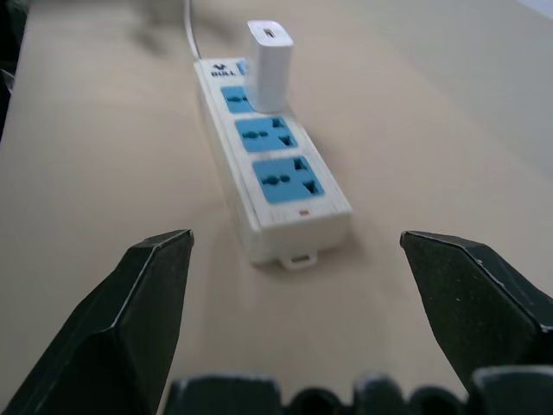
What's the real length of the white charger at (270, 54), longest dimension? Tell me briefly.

Around 58 millimetres long.

